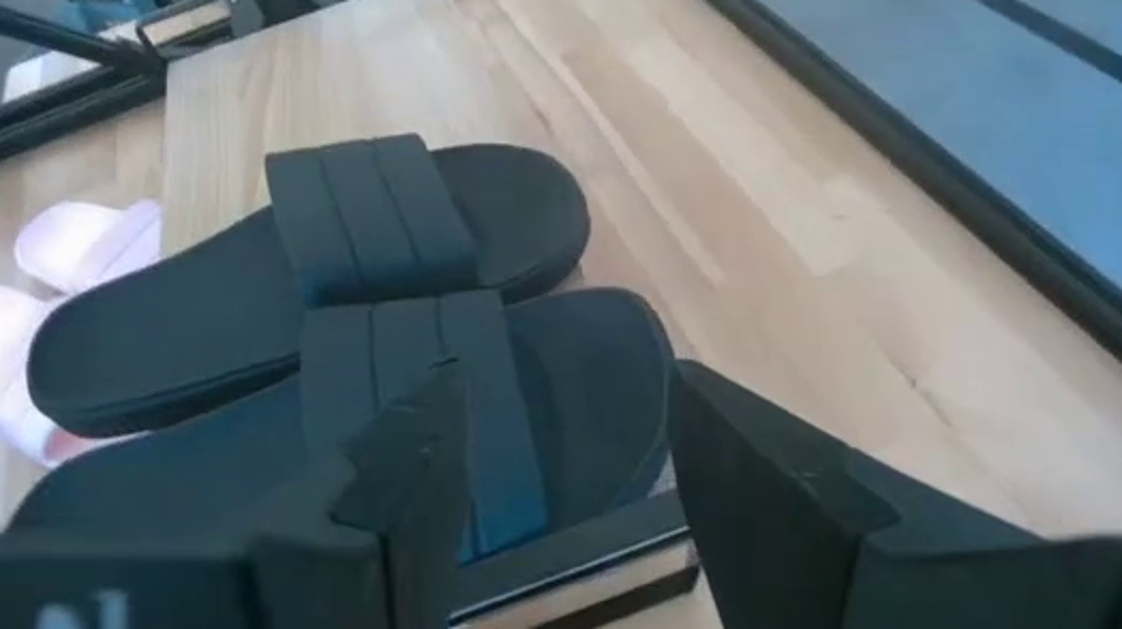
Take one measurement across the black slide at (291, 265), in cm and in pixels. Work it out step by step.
True size: about 24.6 cm
Opposite edges: (31, 357), (564, 169)
Size in pixels = sqrt((564 - 31)^2 + (357 - 169)^2) = 565 px
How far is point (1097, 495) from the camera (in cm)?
34.8
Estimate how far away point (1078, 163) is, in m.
1.498
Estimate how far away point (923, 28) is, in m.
1.850
